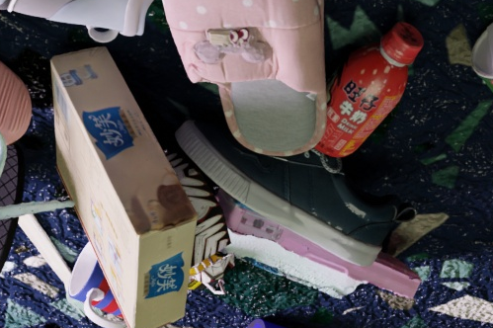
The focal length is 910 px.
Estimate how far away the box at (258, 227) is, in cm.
97.9
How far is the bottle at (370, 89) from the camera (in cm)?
78.5
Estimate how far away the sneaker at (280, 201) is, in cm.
85.8
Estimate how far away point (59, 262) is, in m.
1.043
